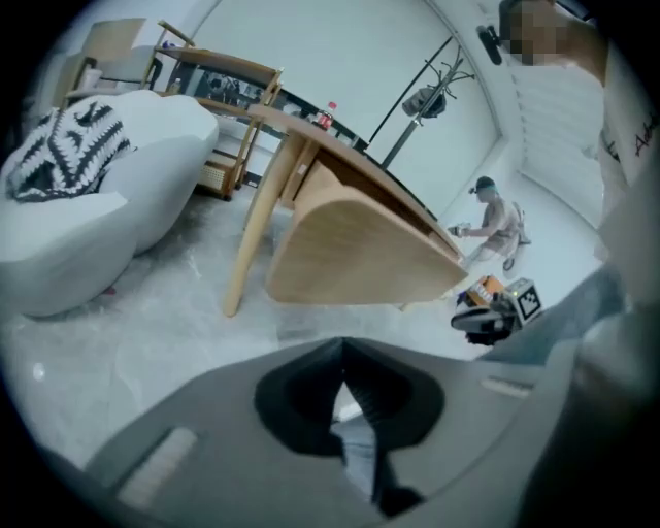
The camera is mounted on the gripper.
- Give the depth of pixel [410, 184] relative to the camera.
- It's roughly 63.5 inches from the lens.
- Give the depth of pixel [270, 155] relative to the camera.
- It's roughly 35.1 inches from the lens.
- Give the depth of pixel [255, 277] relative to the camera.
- It's roughly 18.8 inches from the lens.
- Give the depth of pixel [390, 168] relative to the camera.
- It's roughly 55.8 inches from the lens.
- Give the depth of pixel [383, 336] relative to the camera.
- It's roughly 23.2 inches from the lens.
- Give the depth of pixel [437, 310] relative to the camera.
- It's roughly 43.5 inches from the lens.
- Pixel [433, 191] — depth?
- The depth is 70.3 inches.
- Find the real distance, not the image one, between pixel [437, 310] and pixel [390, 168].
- Roughly 55.6 inches.
